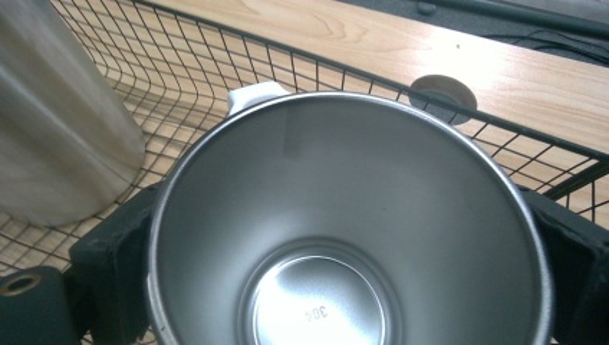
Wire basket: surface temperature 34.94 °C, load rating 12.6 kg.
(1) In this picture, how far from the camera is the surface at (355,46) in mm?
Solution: 261 mm
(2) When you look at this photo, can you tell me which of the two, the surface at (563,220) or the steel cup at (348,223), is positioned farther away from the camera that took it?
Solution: the steel cup at (348,223)
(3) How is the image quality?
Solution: Well lit, slightly soft and grainy
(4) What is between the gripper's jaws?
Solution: A round metal cup
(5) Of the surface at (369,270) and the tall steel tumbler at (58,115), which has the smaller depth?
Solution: the surface at (369,270)
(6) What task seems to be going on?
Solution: The gripper seems to be picking up or placing a metal cup in a wire basket.
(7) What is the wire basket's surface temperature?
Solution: The wire basket's surface temperature is 34.94 °C.
